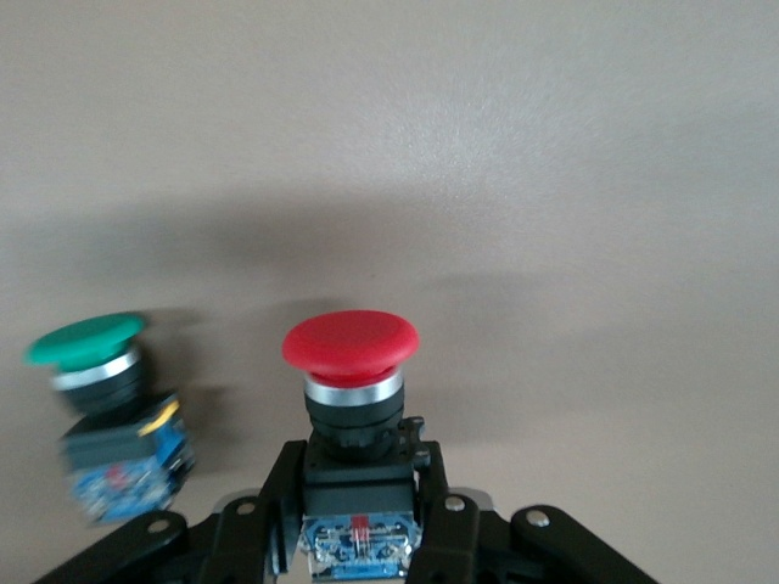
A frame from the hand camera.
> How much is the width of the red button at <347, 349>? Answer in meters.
about 0.037 m
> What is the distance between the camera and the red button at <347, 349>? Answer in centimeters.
about 12.5 cm
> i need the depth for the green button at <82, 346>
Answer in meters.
about 0.169 m
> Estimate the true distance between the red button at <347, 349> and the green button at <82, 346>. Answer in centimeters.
about 11.0 cm
